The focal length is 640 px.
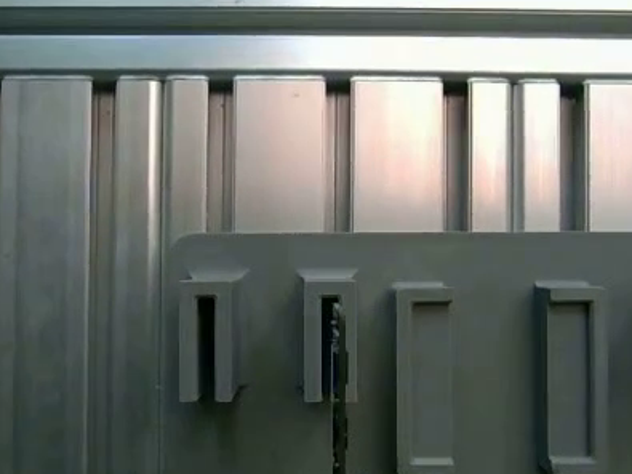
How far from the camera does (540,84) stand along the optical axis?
21.8cm

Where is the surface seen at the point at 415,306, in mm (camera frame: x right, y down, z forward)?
(31, 22, 199)

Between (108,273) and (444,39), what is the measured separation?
0.452 ft

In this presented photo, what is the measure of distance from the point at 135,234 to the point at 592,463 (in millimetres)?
162

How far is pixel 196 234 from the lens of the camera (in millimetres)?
206

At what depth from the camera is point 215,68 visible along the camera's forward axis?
0.213m

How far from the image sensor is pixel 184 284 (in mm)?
186

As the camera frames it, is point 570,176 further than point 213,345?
Yes

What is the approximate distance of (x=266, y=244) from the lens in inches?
8.11

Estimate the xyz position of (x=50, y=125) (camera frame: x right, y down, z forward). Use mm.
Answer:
(-90, -38, 211)

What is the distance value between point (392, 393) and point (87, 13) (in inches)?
6.41

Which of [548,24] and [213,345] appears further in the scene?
[548,24]

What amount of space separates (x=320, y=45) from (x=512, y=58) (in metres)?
0.065

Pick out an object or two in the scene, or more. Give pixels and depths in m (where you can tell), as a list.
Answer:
- narrow slotted block [327,337]: 0.188 m
- ram [338,401]

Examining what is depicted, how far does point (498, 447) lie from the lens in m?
0.206

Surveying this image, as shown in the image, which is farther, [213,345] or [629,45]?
[629,45]

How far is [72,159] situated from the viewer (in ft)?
0.691

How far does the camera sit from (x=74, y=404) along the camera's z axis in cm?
20.7
